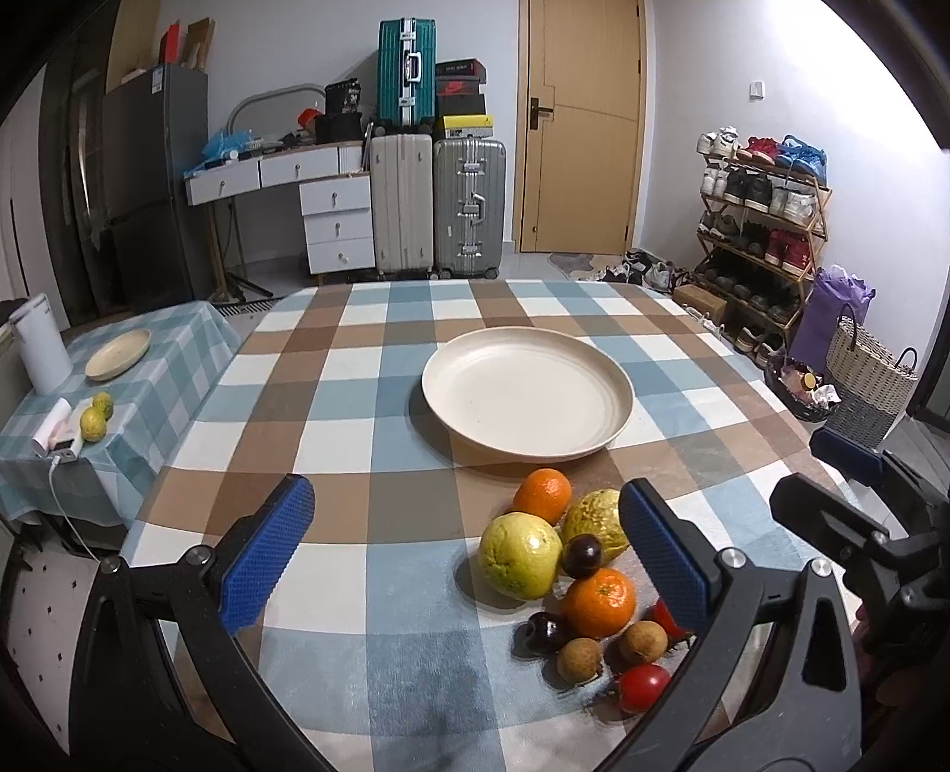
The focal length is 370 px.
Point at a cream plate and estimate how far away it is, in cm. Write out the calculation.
Location: (526, 392)
Edges: (424, 370), (630, 414)
Apparent size = sqrt((630 - 424)^2 + (414 - 370)^2) = 211 px
True size ≈ 19.8 cm
Distance from the camera = focal length * true size / apparent size = 370 * 19.8 / 211 = 34.7 cm
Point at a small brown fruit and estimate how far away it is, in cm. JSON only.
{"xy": [645, 642], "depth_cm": 13.7}
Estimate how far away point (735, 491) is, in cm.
24.4
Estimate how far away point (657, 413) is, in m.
0.335
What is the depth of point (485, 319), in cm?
50.0
